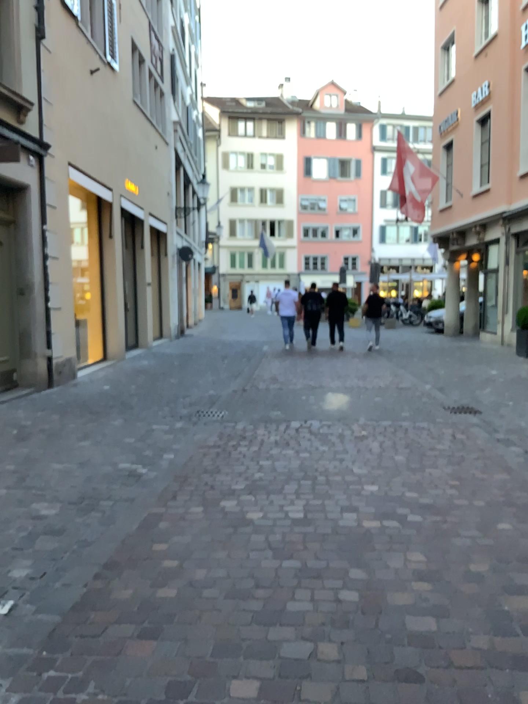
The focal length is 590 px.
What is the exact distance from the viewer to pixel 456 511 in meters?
3.54

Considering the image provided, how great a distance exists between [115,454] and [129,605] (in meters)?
2.55

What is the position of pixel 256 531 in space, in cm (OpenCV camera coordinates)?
(-4, 104, 330)

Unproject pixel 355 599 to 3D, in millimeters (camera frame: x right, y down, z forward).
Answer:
(389, 1080, 2506)

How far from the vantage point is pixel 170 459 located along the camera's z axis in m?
4.85

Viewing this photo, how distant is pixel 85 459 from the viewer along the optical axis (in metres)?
4.80

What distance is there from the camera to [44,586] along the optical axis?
2.74 meters

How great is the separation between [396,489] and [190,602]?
1.86 metres

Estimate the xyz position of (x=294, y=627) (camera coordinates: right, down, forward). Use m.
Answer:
(0.12, 1.10, 2.31)

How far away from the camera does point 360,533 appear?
3.22 meters

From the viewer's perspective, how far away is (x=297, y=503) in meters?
3.73

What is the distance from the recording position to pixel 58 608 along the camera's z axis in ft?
8.30

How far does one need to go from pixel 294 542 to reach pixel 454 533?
2.88ft

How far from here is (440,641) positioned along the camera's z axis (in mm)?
2205

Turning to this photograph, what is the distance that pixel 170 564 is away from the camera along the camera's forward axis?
2916mm
